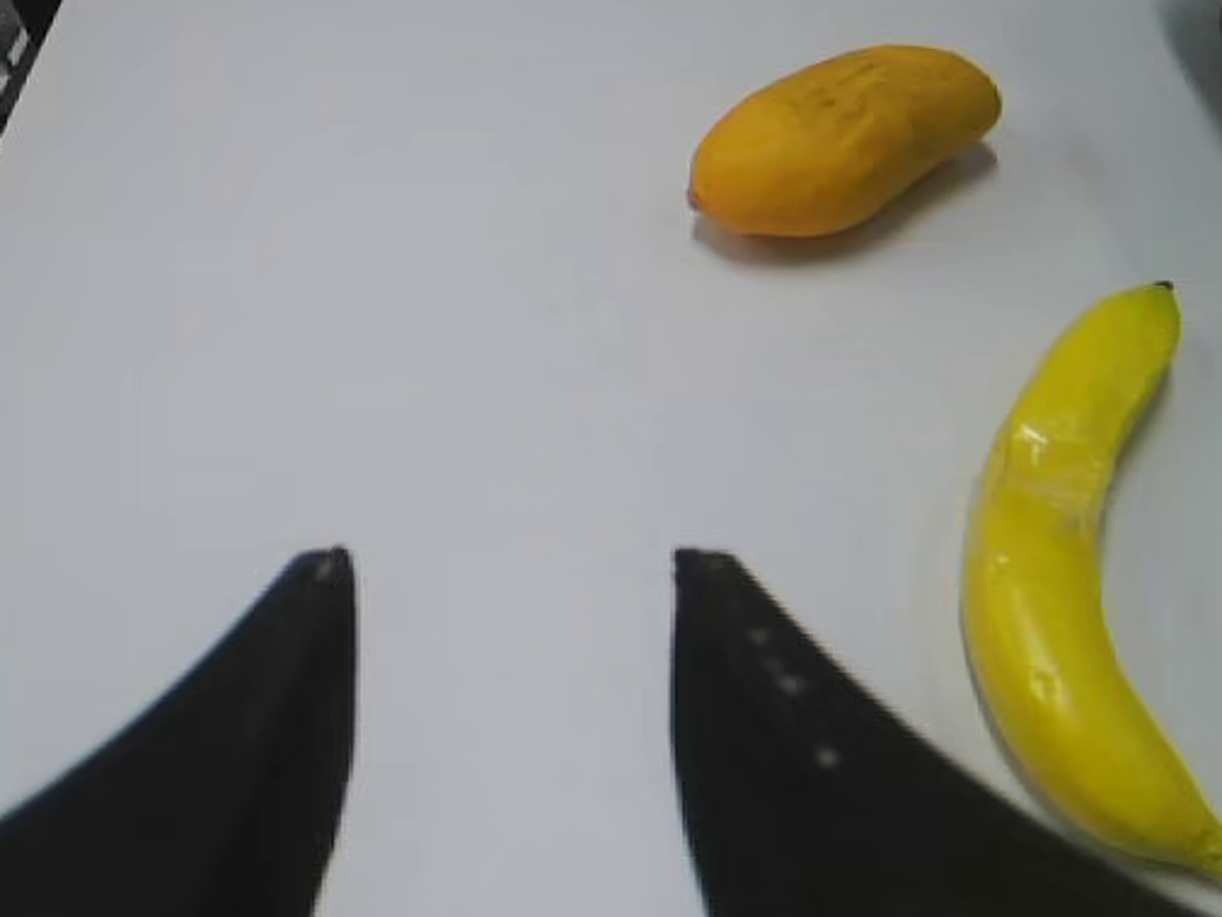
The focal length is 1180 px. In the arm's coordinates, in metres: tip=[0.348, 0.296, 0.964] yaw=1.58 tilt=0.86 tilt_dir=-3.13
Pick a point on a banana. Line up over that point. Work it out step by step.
Banana: pixel (1075, 724)
Where the gripper would land: (495, 846)
Error right in the picture ≈ 0.132 m
Error up in the picture ≈ 0.024 m
Picture right, in the arm's axes = (cos(yaw), sin(yaw)) = (cos(1.58), sin(1.58)) = (-0.009, 1.000)
Picture up, in the arm's axes = (-sin(yaw), cos(yaw)) = (-1.000, -0.009)
Move = error right × picture right + error up × picture up = 0.132 × (-0.009, 1.000) + 0.024 × (-1.000, -0.009) = (-0.025, 0.132) m
Target = tip + move = (0.348, 0.296) + (-0.025, 0.132) = (0.323, 0.428) m
Length of the move = √((-0.025)² + 0.132²) = 0.134 m
Already lined up (within 0.02 m)? 0.134 ≥ 0.02, so no
